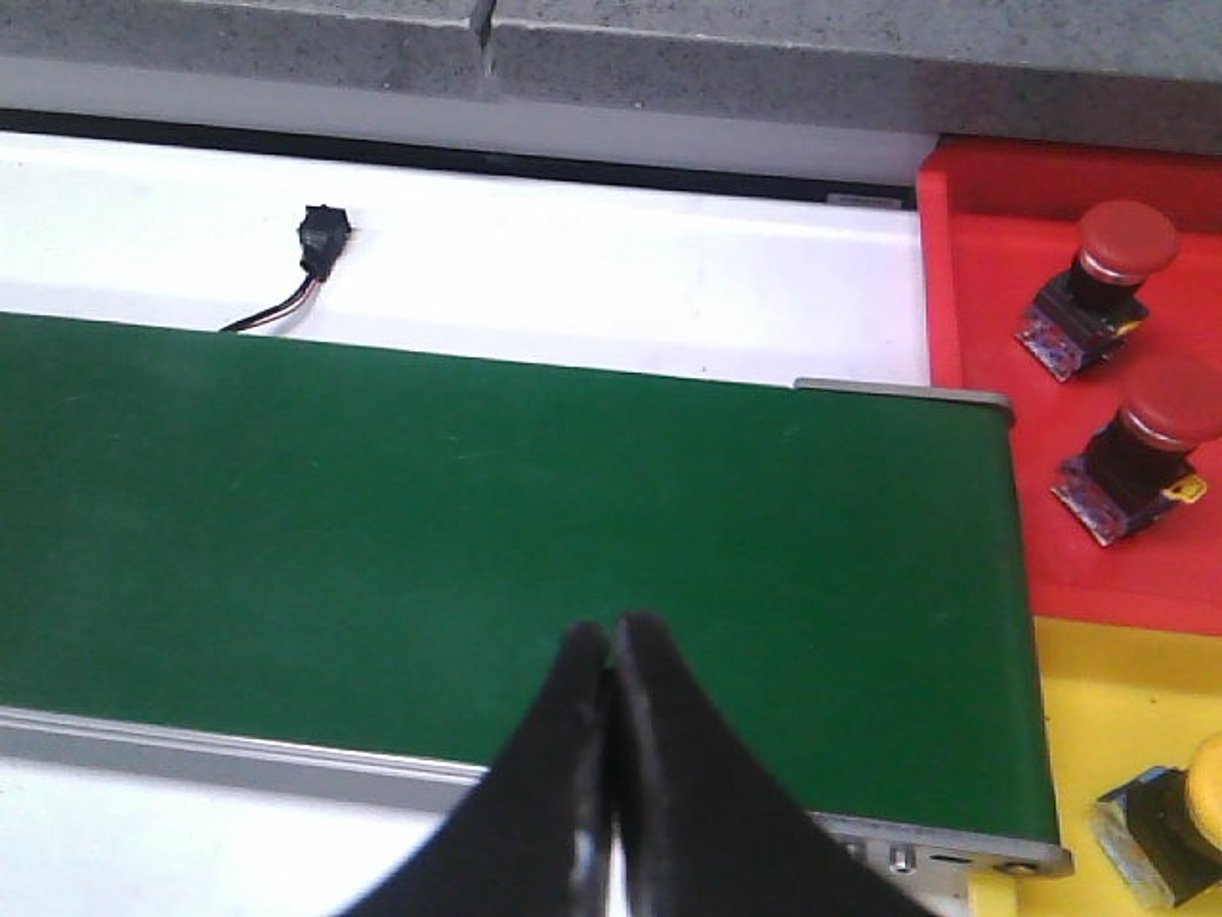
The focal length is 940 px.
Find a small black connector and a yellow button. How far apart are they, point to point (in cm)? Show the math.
Small black connector: pixel (325, 230), depth: about 47.1 cm
Yellow button: pixel (1203, 791), depth: about 26.1 cm
Gap across the image: about 36.5 cm
Depth gap = 47.1 - 26.1 = 21.0 cm
Straight-line distance = sqrt(gap across the image^2 + depth gap^2) = sqrt(36.5^2 + 21.0^2) = 42.1 cm
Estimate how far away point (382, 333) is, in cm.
45.1
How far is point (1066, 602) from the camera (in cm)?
33.8
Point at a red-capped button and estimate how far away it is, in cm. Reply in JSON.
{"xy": [1131, 239], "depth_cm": 37.4}
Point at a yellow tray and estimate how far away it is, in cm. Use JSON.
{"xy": [1131, 696], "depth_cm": 34.7}
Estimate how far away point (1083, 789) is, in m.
0.33
